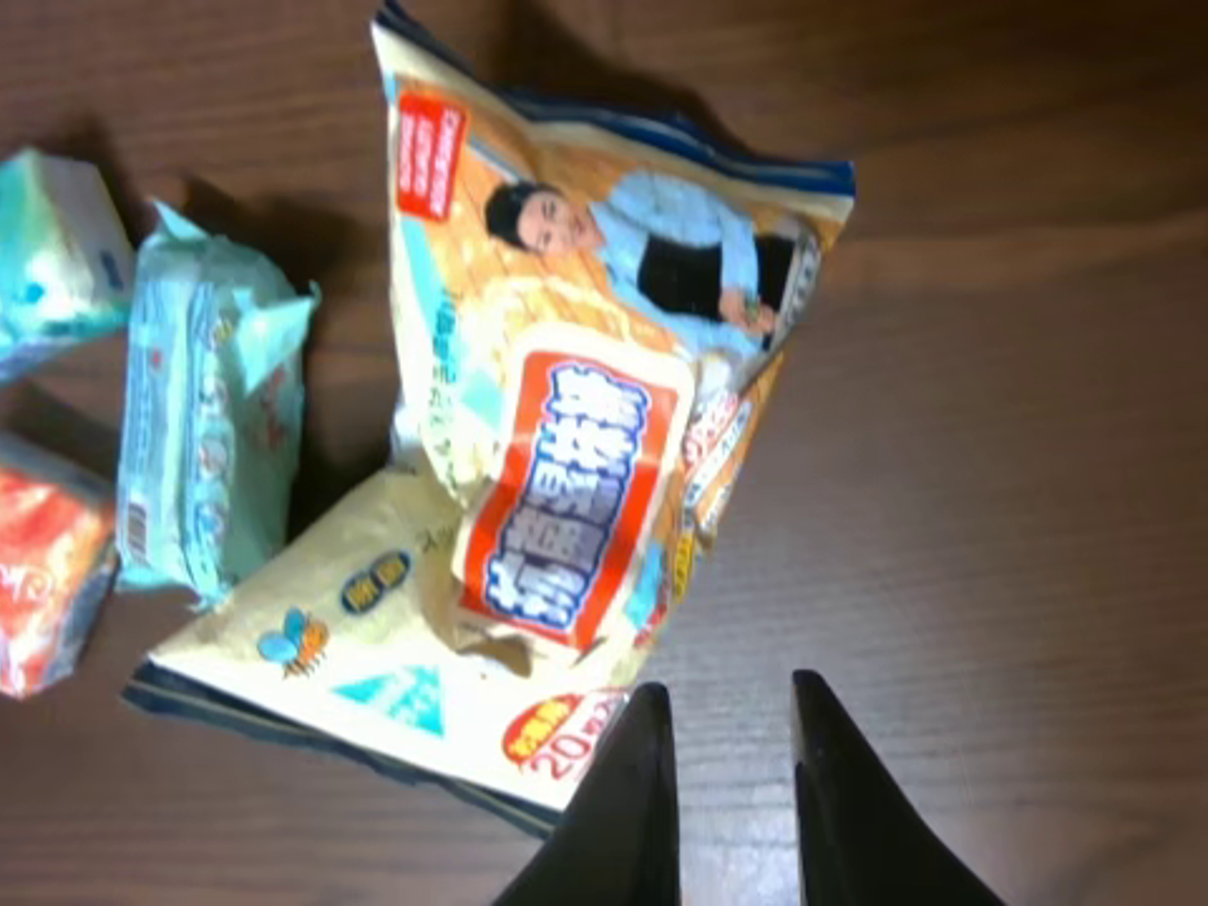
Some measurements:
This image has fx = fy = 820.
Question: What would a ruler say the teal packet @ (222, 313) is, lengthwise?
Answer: It's about 101 millimeters long.

